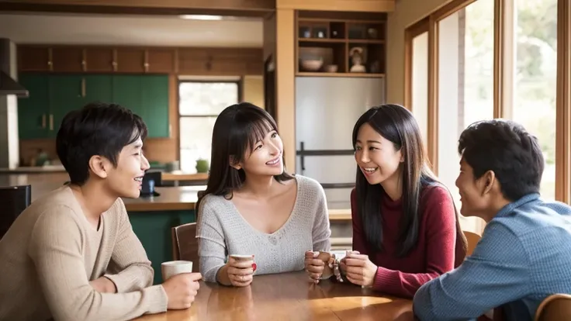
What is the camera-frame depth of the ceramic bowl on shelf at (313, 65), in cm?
555.5
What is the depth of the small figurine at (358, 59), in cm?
571.9
